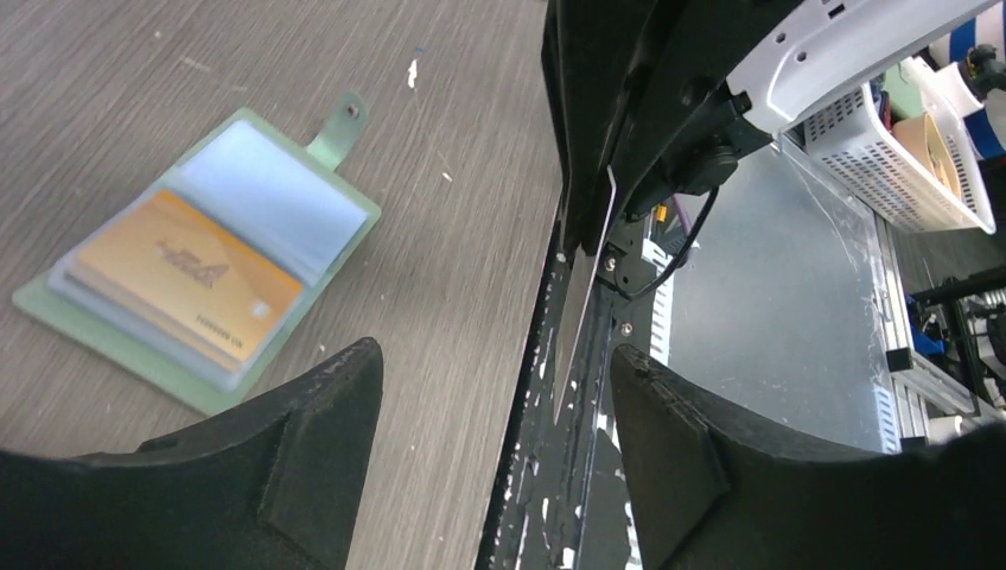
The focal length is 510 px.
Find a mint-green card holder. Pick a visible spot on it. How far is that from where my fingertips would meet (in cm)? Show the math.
Where the fingertips would meet: pixel (494, 349), depth: about 14.9 cm
Mint-green card holder: pixel (191, 279), depth: about 24.9 cm
Forward = object depth - fingertip depth = 24.9 - 14.9 = 10.0 cm
Right of the fingertips: about -15.0 cm
Down from the fingertips: about -2.2 cm
Total distance = sqrt(forward^2 + right^2 + down^2) = sqrt(10.0^2 + (-15.0)^2 + (-2.2)^2) = 18.2 cm
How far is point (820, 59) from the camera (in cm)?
29.7
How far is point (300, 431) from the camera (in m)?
0.087
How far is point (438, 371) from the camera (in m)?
0.323
